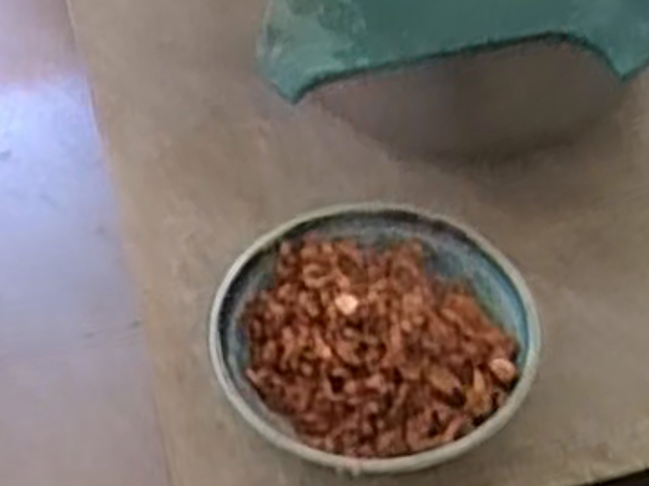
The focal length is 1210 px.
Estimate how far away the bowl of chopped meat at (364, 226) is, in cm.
57.3
